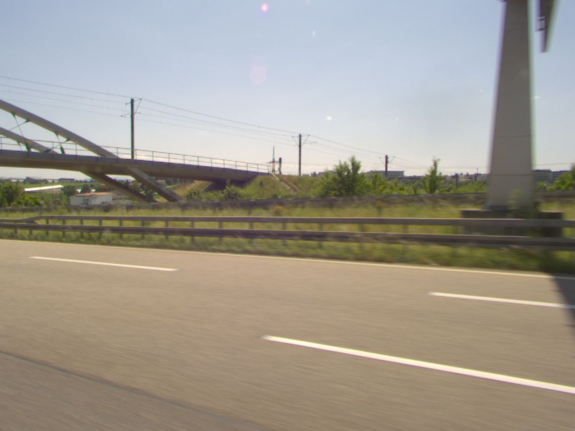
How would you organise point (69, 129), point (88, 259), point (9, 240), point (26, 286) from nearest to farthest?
1. point (26, 286)
2. point (88, 259)
3. point (9, 240)
4. point (69, 129)

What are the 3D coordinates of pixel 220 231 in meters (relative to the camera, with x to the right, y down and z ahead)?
(-2.47, 0.55, 15.97)

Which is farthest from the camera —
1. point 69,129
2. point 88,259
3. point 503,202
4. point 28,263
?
point 69,129

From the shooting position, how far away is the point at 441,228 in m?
15.6

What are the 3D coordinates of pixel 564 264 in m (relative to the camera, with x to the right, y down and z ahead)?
(6.50, 1.11, 11.25)

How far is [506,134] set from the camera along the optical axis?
13.8 meters

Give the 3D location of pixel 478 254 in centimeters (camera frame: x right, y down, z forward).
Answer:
(508, 102, 1254)

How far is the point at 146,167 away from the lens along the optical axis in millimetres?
48115

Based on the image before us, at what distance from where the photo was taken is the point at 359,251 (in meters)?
13.3

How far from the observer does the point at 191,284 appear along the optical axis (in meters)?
8.77

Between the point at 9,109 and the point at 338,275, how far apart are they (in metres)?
38.8

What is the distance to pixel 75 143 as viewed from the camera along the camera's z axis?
135ft

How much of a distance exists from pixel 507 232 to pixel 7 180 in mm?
61877

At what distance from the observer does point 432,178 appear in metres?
37.3

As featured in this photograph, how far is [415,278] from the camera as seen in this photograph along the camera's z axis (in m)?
10.2

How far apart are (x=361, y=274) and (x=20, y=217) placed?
80.4ft

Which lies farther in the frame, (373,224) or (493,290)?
(373,224)

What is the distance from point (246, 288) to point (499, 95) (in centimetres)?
1009

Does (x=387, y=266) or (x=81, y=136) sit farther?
(x=81, y=136)

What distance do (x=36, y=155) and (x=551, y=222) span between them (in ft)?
132

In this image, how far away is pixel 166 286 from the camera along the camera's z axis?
27.7ft

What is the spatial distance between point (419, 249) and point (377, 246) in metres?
1.23

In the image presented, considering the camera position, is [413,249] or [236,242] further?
[236,242]
